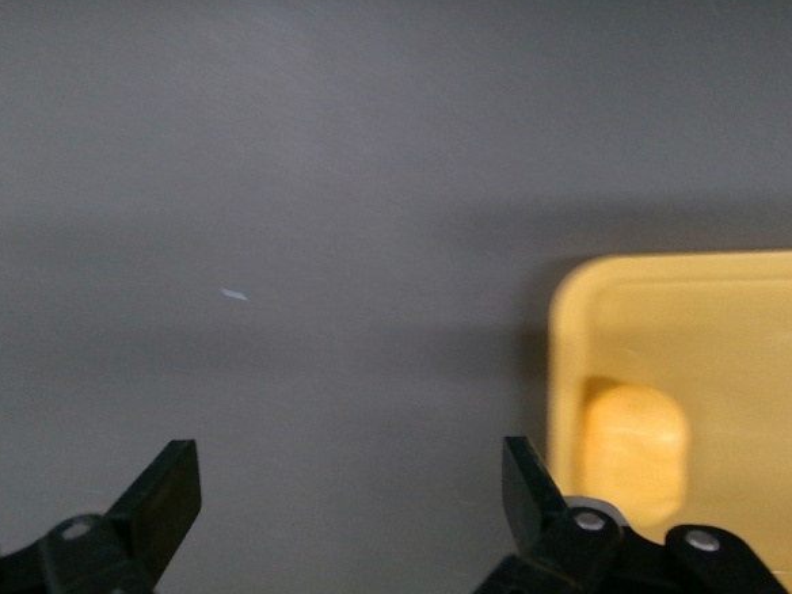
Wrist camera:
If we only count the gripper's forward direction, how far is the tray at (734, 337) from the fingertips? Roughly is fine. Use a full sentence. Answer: In the gripper's forward direction, the gap from the tips to the tray at (734, 337) measures 6 inches.
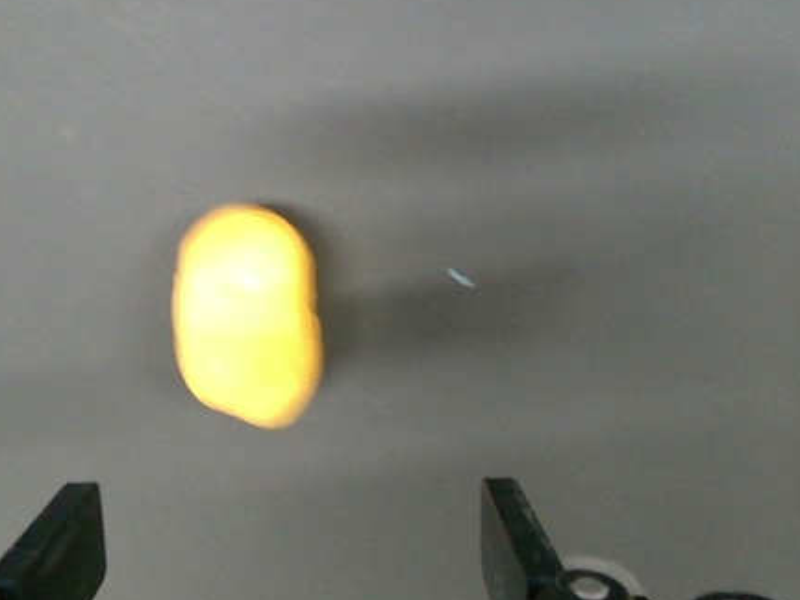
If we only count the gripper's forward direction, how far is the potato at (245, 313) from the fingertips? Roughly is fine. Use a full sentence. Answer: In the gripper's forward direction, the gap from the tips to the potato at (245, 313) measures 4 inches.
